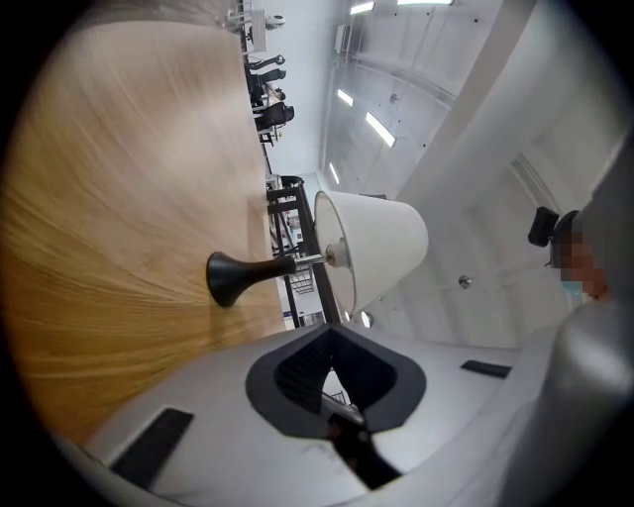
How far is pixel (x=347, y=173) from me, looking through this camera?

Roughly 612.1 cm.

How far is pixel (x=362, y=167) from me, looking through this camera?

Roughly 493.9 cm.

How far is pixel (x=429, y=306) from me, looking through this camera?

Roughly 302.9 cm.

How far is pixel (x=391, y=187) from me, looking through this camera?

Roughly 378.8 cm.

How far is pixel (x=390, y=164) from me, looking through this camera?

Roughly 351.5 cm.

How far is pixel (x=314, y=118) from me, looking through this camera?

Roughly 514.0 cm.

